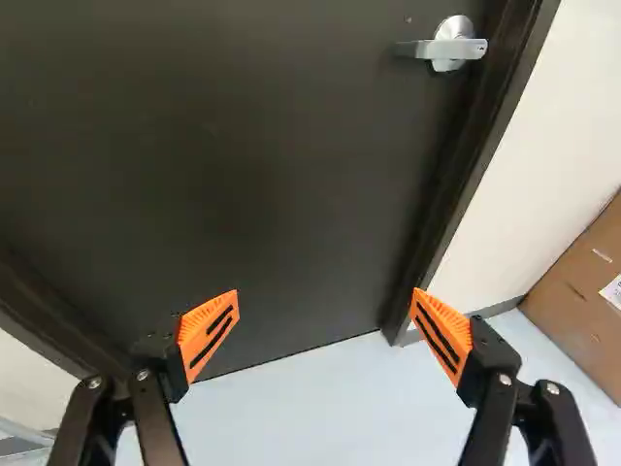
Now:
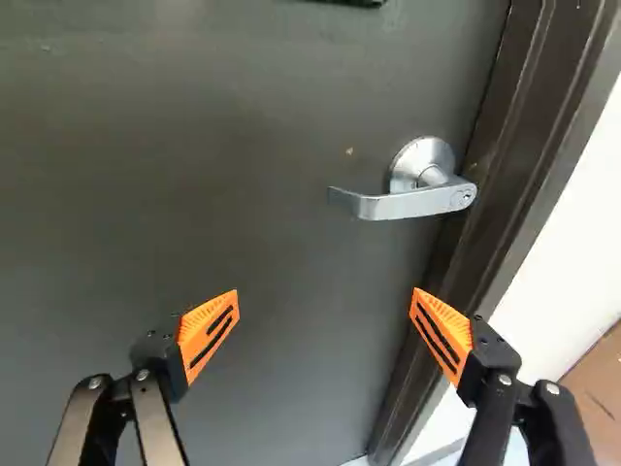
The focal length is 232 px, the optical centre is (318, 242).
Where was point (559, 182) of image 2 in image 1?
[539, 42]
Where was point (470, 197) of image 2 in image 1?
[483, 50]
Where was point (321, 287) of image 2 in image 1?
[374, 139]
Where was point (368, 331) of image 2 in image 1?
[399, 191]
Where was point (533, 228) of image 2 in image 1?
[522, 80]
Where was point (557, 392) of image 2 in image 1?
on the gripper
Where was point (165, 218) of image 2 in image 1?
[292, 61]
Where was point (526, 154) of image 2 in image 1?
[519, 23]
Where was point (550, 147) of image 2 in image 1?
[533, 15]
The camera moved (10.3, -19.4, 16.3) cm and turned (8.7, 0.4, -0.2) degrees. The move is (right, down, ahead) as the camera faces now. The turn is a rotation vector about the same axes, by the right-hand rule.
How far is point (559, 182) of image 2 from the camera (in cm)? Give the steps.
Same point in image 1: (539, 42)
Lens distortion: too large to triangulate
Estimated depth: about 22.3 cm
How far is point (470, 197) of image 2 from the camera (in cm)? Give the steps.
Same point in image 1: (483, 50)
Lens distortion: too large to triangulate
Estimated depth: about 22.3 cm
